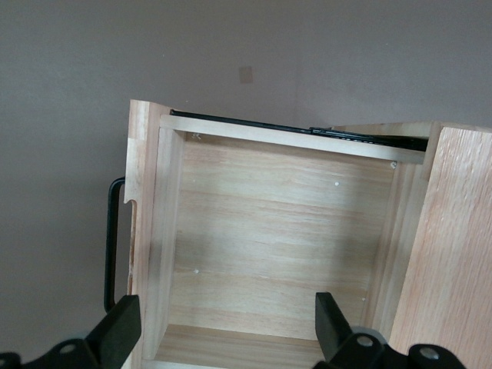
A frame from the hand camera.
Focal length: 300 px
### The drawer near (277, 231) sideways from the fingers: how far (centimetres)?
right 5.0 cm

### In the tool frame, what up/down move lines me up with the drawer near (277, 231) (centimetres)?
down 3.8 cm

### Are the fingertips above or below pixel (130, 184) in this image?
below

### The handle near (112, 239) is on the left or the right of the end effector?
left

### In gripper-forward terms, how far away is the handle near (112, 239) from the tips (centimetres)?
around 16.2 cm

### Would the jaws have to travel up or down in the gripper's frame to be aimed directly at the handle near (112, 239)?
down

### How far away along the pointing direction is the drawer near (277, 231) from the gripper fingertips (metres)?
around 0.215 m

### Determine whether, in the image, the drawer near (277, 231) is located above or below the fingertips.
above

